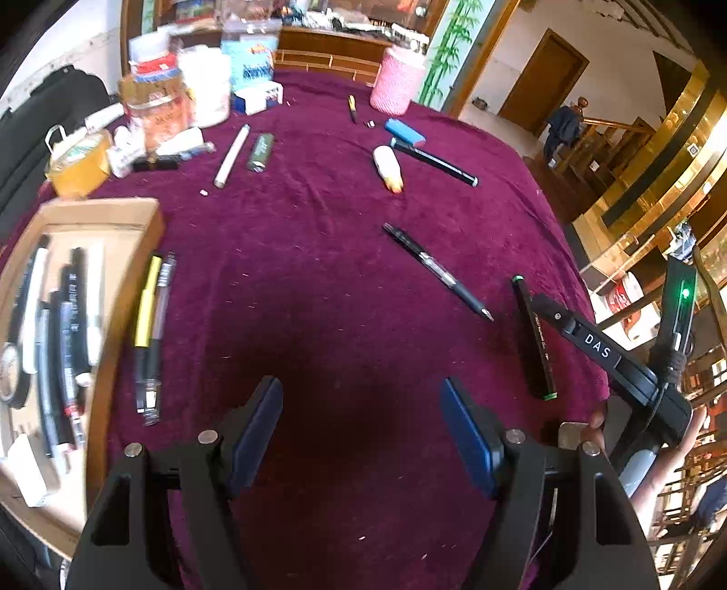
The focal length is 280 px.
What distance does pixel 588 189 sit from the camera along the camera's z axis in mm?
2096

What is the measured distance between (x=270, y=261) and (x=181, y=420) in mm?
148

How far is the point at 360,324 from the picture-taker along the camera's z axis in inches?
8.81

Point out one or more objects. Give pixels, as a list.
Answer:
- cardboard box [113,218]

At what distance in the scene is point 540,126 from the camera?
336.7 cm

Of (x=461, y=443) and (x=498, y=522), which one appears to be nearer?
(x=498, y=522)

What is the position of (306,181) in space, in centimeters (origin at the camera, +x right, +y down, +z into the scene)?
(-6.3, -14.1, 29.1)

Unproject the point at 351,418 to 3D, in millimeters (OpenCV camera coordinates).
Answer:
(-7, 79, 186)

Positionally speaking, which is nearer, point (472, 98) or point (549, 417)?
point (549, 417)

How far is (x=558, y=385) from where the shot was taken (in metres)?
0.246

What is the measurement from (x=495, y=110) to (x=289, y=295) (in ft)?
16.638

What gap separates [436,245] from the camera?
294 millimetres

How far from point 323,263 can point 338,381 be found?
0.342 feet

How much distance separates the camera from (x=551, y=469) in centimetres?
5.8

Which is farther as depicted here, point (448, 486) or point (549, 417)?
point (549, 417)

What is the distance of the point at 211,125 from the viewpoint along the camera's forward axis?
0.314 m

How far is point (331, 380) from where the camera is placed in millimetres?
196

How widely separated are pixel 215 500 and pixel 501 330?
0.914 feet
